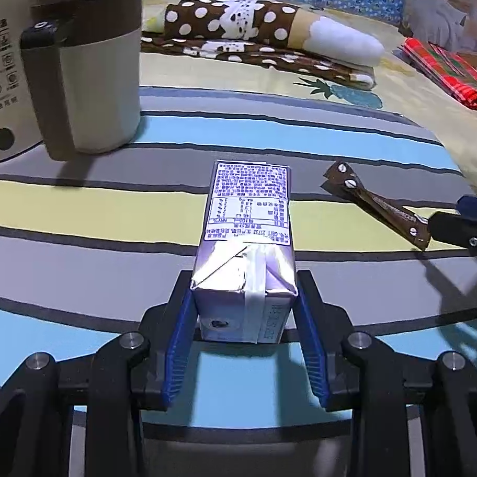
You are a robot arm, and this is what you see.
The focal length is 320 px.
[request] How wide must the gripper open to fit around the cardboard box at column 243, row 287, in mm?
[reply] 34 mm
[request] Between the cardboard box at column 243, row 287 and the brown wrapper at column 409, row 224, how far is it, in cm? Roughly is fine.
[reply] 16 cm
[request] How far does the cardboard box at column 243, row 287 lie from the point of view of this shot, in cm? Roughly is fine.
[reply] 10 cm
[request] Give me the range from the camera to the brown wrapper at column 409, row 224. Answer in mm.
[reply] 210 mm
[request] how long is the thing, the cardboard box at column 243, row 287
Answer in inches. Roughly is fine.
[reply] 3 in
